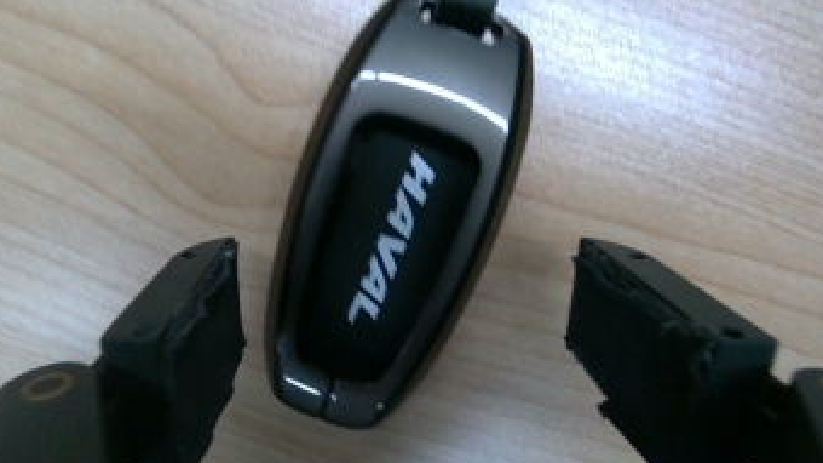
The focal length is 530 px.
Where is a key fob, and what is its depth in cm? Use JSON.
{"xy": [415, 146], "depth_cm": 10.7}
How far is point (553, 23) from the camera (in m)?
0.111
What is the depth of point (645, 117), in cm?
11.3
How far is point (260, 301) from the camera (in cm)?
12.7
